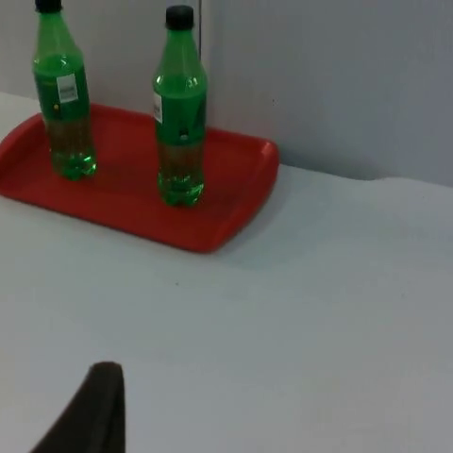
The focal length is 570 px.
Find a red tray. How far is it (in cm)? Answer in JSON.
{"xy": [120, 198], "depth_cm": 75.7}
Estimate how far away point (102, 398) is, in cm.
9.6
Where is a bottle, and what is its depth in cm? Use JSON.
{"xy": [59, 75], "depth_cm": 68.8}
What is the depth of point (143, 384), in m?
0.540
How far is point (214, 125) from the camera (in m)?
0.852
